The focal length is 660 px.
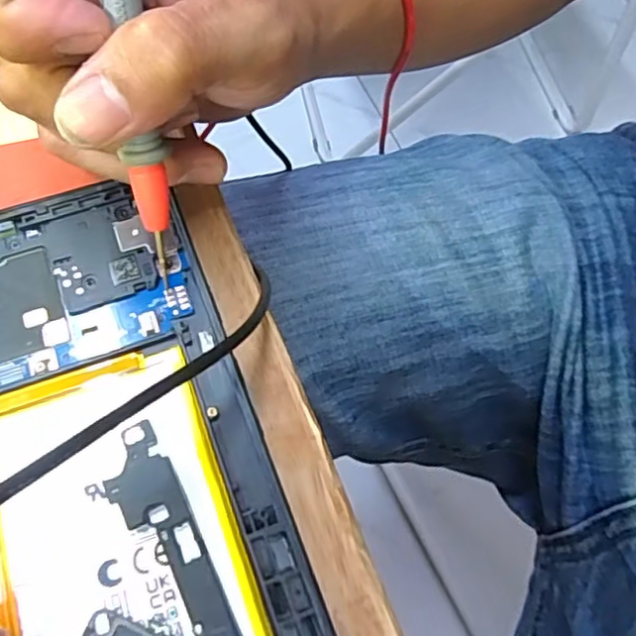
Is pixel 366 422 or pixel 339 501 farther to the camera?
pixel 366 422

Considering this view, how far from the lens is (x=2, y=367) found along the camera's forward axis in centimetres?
17.2

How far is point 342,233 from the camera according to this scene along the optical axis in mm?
296

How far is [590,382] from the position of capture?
34.9cm

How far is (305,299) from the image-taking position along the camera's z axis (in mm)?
284

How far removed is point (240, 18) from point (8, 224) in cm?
9.4

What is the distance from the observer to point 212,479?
173mm

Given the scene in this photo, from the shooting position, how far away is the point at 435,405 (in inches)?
13.50

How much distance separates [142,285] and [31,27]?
0.263 feet

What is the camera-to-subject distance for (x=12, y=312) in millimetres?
177

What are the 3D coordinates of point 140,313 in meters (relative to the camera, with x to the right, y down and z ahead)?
(-0.051, -0.002, 0.185)

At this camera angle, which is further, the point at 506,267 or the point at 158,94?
the point at 506,267

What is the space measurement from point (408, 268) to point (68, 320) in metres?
0.17

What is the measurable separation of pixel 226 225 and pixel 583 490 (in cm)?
23.7

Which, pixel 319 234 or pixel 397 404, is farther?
pixel 397 404

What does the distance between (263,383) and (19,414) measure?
6.7cm

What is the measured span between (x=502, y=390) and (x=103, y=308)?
230 mm

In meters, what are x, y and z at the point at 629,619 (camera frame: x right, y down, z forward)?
(0.131, 0.125, 0.339)

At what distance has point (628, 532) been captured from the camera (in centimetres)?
33.5

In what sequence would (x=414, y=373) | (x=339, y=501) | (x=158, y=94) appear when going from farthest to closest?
(x=414, y=373)
(x=339, y=501)
(x=158, y=94)

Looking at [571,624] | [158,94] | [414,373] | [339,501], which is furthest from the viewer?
[571,624]

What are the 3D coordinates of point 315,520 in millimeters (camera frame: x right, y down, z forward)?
(-2, 50, 185)

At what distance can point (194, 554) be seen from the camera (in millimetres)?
165
